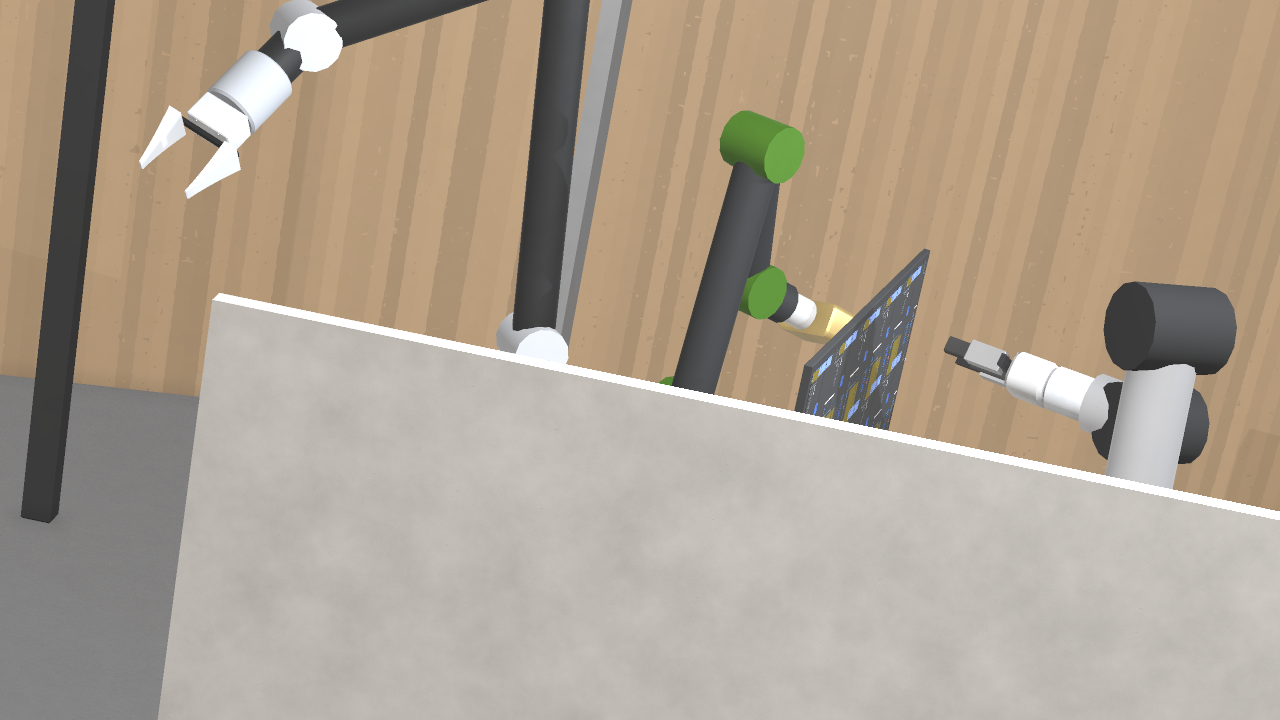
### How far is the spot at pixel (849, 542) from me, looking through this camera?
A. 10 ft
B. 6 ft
B. 6 ft

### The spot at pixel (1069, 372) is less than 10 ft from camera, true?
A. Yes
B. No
A. Yes

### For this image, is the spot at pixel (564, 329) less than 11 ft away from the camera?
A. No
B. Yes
A. No

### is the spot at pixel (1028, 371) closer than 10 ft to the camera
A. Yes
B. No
A. Yes

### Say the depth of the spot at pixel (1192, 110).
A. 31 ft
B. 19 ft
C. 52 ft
B. 19 ft

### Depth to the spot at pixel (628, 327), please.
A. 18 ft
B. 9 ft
A. 18 ft

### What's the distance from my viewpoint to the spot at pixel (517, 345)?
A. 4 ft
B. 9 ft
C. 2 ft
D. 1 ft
B. 9 ft

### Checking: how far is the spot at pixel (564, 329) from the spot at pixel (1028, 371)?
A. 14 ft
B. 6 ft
B. 6 ft

